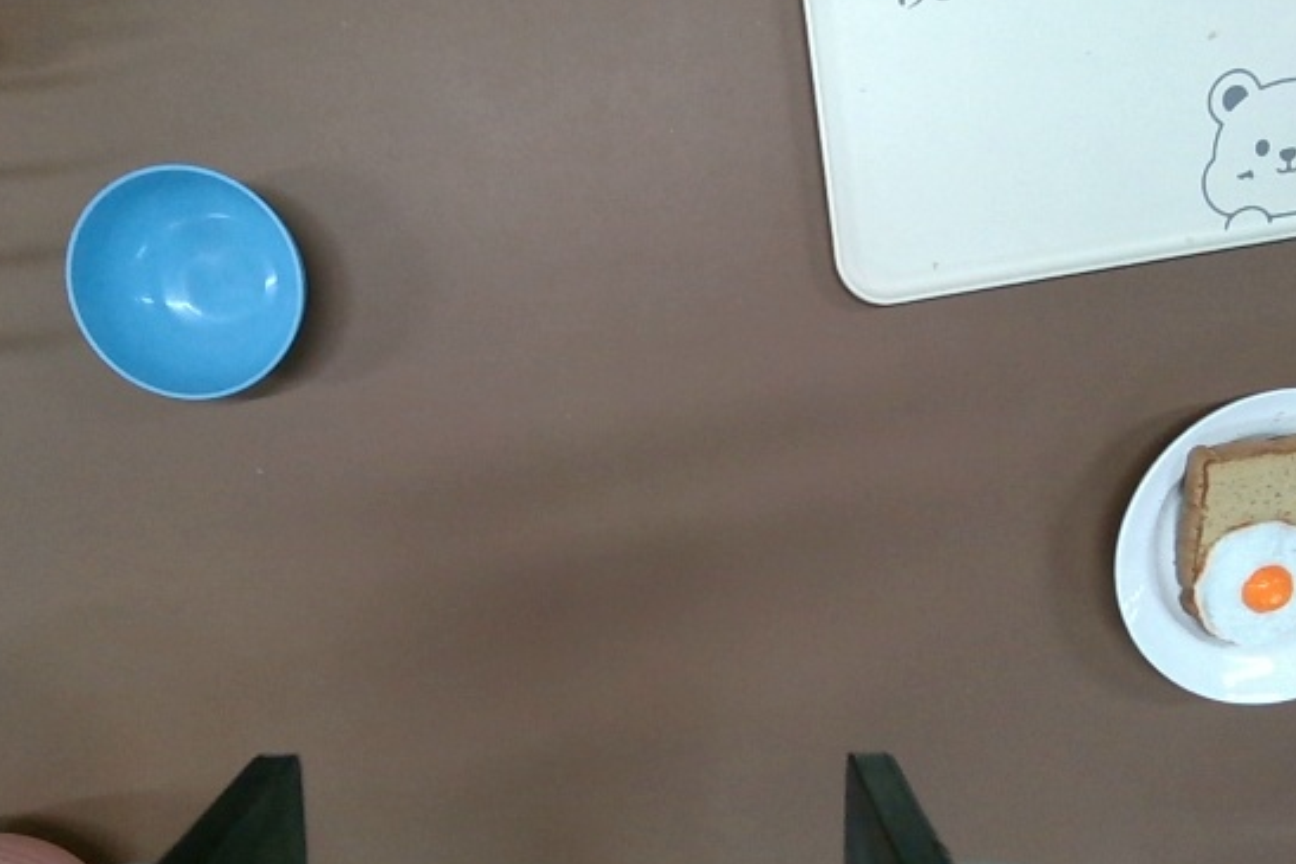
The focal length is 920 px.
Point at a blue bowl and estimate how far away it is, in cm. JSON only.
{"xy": [183, 268], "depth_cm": 56.4}
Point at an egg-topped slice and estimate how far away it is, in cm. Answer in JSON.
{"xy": [1268, 571], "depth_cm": 61.0}
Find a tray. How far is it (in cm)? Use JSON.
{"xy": [1093, 60], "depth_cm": 57.1}
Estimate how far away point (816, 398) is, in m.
0.61
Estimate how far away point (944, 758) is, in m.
0.66
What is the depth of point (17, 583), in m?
0.61
